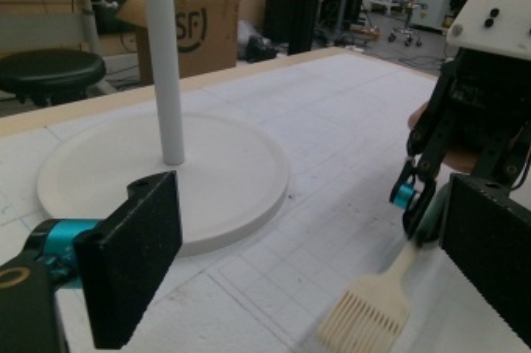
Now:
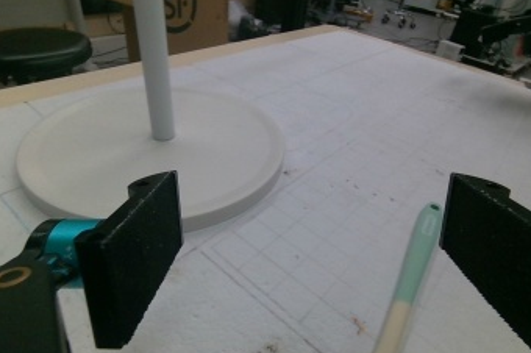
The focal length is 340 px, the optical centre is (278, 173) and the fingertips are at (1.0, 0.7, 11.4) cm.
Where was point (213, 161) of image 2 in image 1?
[220, 185]
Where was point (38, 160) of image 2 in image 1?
[56, 183]
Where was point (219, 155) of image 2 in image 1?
[226, 179]
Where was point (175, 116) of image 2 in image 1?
[185, 140]
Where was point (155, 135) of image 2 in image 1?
[166, 159]
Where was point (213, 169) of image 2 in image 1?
[220, 193]
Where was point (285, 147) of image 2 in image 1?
[289, 171]
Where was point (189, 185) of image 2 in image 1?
[198, 208]
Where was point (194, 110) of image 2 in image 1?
[203, 134]
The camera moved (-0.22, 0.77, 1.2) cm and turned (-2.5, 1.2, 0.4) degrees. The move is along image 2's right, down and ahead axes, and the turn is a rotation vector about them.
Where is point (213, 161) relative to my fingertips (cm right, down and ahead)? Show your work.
Same point in image 1: (220, 185)
Lens distortion: small, but the parallax is too slight for a reliable depth
Estimated depth: about 26.8 cm
Right of the camera = (x - centre x) * depth / focal length = (213 - 278) * 26.8 / 340 = -5.1 cm
Down from the camera = (y - centre y) * depth / focal length = (161 - 173) * 26.8 / 340 = -0.9 cm
From the fingertips = (right, down, depth) - fingertips = (-5.1, -0.9, 26.8) - (1.0, 0.7, 11.4) = (-6.1, -1.6, 15.4) cm
If I closed now, would that point be between the fingertips? no
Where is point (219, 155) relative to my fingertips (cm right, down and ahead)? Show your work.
Same point in image 1: (226, 179)
Lens distortion: small
With the camera's turn undone = (226, 179) rotated by (2.5, -1.2, -0.4) degrees = (219, 165)
Disparity in y = 165 - 155 = 10 px
Pixels from centre = 165 - 173 = -8 px
Depth = (focal length * move down - pixels from centre * move ahead) / disparity = (340 * 0.77 - (-8) * 1.2) / 10 = (261.8 - (-9.6)) / 10 = 271.4 / 10 = 27.1 cm
Right of the camera = (x - centre x) * depth / focal length = (219 - 278) * 27.1 / 340 = -4.7 cm
Down from the camera = (y - centre y) * depth / focal length = (155 - 173) * 27.1 / 340 = -1.4 cm
From the fingertips = (right, down, depth) - fingertips = (-4.7, -1.4, 27.1) - (1.0, 0.7, 11.4) = (-5.7, -2.1, 15.7) cm
If I closed now, would that point be between the fingertips? no
